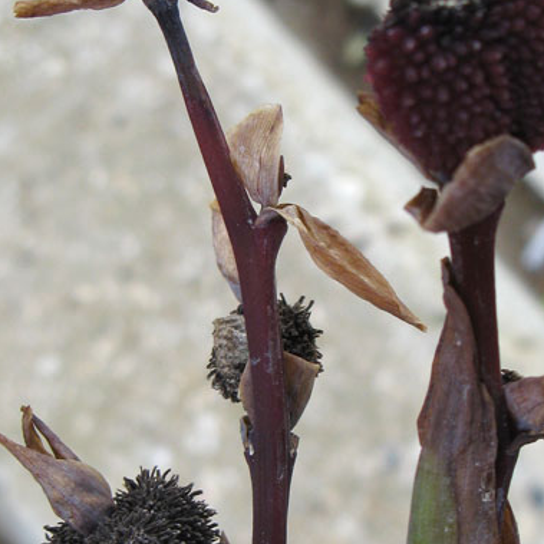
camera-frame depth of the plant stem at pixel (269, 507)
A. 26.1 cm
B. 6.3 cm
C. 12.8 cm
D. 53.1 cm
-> A. 26.1 cm
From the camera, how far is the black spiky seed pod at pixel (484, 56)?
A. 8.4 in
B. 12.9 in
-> A. 8.4 in
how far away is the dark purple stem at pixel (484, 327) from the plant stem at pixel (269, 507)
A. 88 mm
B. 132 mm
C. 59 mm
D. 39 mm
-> D. 39 mm
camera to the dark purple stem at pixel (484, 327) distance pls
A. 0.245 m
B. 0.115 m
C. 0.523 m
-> A. 0.245 m
